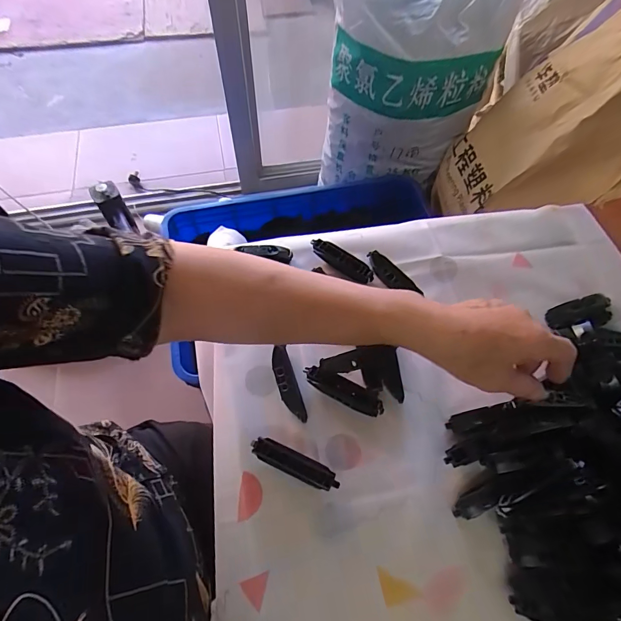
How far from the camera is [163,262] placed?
11.18 inches

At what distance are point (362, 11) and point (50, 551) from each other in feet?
2.819

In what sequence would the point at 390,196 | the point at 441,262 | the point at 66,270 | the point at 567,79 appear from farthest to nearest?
1. the point at 390,196
2. the point at 567,79
3. the point at 441,262
4. the point at 66,270

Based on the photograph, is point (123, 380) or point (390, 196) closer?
point (390, 196)

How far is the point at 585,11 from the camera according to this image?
72.0 cm

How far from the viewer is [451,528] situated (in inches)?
13.15

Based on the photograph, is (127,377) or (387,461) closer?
(387,461)

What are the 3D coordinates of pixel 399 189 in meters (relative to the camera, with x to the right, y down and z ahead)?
(0.204, -0.275, 0.892)

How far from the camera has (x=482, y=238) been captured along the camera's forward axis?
474 millimetres

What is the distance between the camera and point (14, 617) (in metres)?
0.193

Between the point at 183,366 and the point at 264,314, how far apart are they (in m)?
0.440

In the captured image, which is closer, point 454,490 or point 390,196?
point 454,490

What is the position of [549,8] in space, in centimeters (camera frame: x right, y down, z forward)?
(46.2, -58.3, 75.6)

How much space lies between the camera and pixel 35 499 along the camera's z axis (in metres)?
0.221

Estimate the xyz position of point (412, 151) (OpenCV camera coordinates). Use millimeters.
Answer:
(230, -361, 884)

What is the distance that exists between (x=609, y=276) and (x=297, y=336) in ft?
1.239

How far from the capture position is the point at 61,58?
60.83 inches

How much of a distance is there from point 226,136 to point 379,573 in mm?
1488

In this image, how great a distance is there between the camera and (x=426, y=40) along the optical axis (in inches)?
29.06

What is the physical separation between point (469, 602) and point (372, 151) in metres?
0.843

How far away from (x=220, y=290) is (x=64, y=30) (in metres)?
1.956

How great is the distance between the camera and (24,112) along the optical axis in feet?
4.650

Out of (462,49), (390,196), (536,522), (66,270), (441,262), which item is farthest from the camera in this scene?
(390,196)
